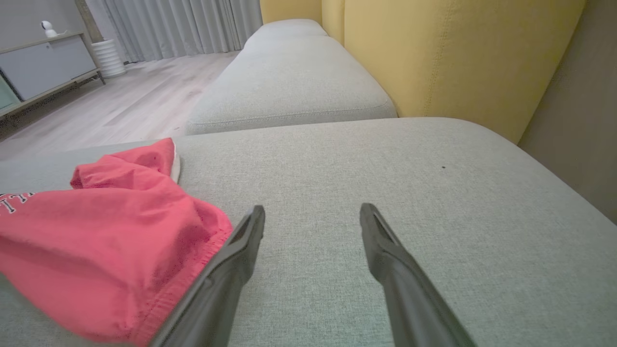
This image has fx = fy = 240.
**Question:** how far is the yellow backrest near x=458, y=53 from point x=223, y=192 in real life
Use a full sentence.
**Answer:** The Euclidean distance from point x=223, y=192 to the yellow backrest near x=458, y=53 measures 52.7 cm.

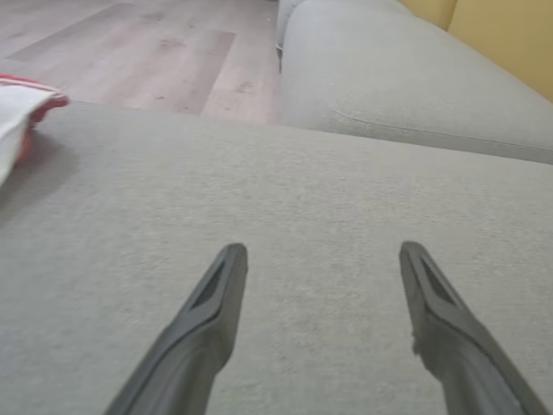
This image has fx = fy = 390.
**Question:** how far is point x=291, y=32 from point x=34, y=46 in real life
Use a full sentence.
**Answer:** The Euclidean distance from point x=34, y=46 to point x=291, y=32 measures 108.2 cm.

